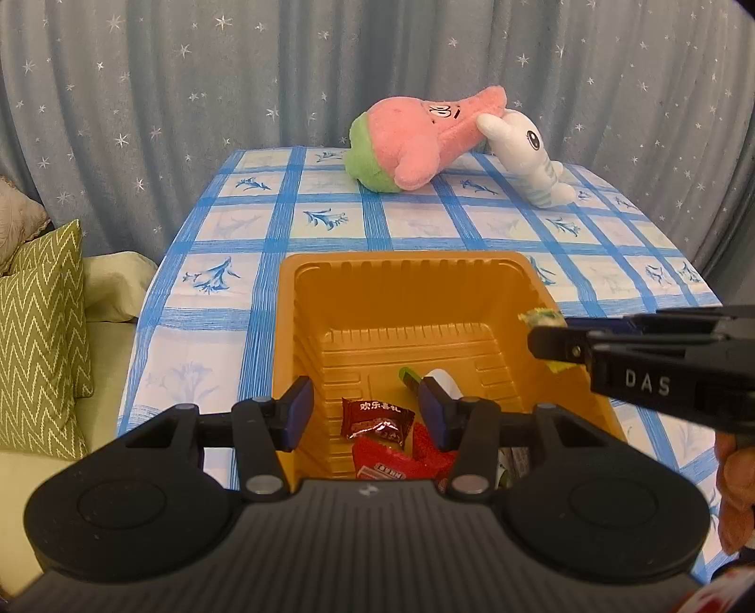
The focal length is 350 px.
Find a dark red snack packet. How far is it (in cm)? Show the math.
Location: (378, 418)
Endpoints: (342, 416), (410, 428)
Span in the image = √((410 - 342)² + (428 - 416)²) = 69 px
Actual span ≈ 4.8 cm
Distance from the camera = focal length × actual span / span in the image = 350 × 4.8 / 69 = 24.3 cm
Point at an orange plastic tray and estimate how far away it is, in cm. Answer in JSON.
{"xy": [288, 330], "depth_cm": 22.3}
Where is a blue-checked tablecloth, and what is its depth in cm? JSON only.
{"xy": [331, 222], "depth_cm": 42.8}
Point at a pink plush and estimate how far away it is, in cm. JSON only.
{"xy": [425, 137], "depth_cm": 41.7}
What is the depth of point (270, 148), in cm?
61.8
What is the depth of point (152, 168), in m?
0.633
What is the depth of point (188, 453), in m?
0.069
